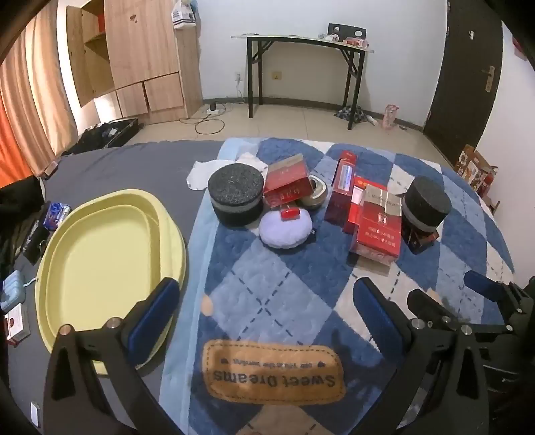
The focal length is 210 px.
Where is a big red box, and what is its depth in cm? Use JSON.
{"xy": [287, 184], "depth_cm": 22.6}
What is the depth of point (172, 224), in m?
0.232
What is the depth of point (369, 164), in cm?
32.7
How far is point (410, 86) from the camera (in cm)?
131.6
